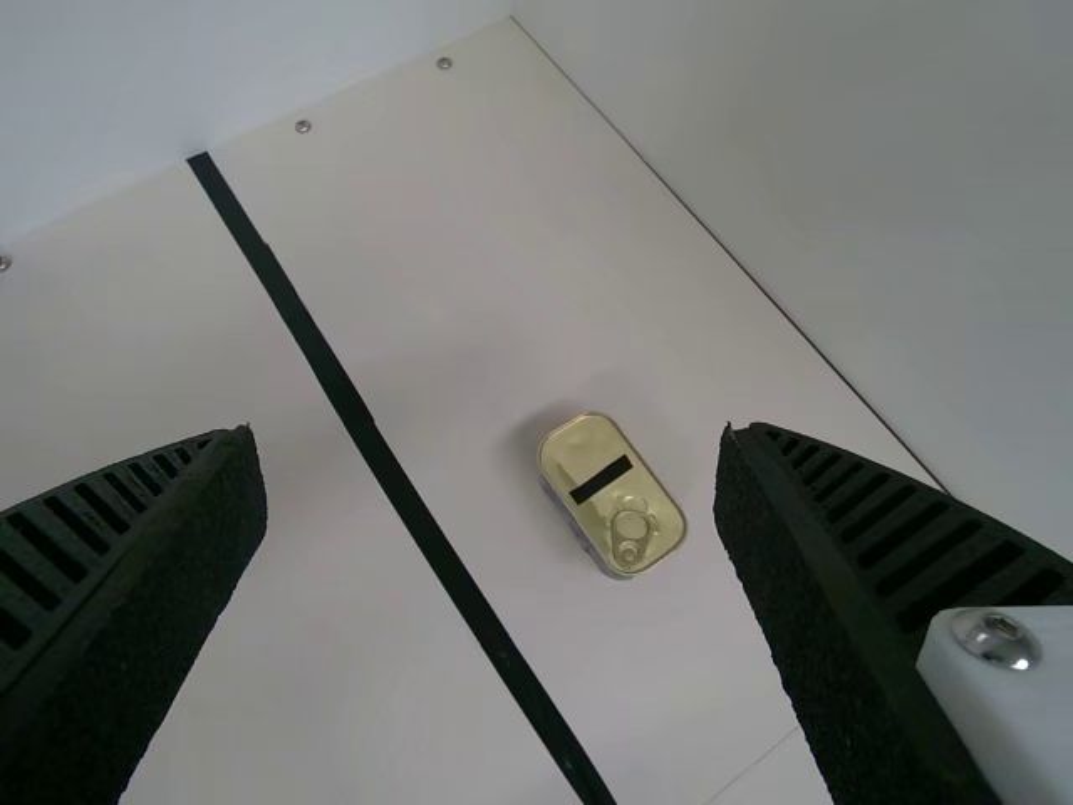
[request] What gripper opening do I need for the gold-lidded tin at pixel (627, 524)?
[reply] roughly 2.3 inches
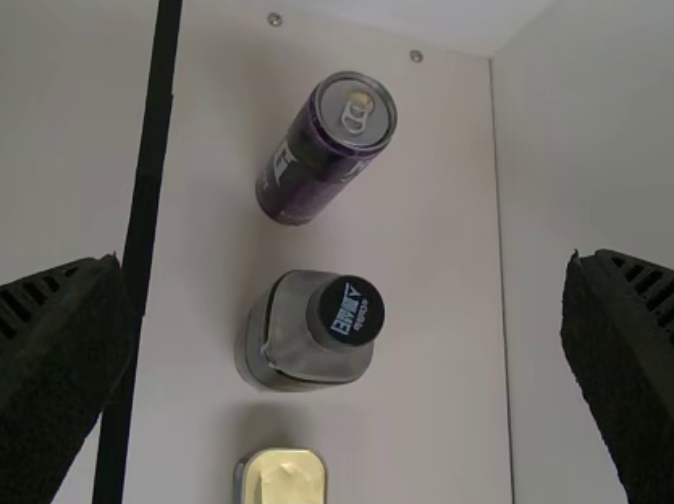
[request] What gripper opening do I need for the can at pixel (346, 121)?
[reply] roughly 2.1 inches
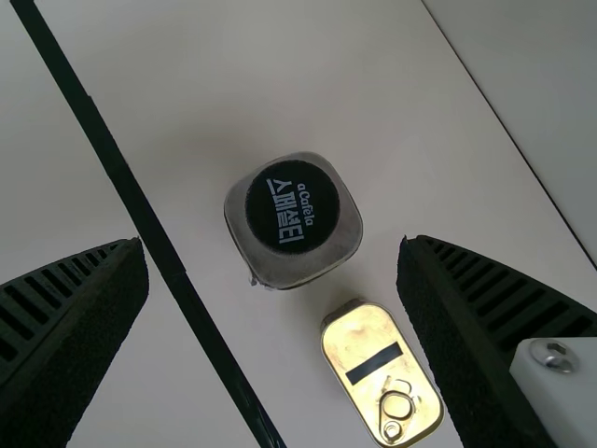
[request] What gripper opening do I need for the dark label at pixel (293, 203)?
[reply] roughly 1.5 inches
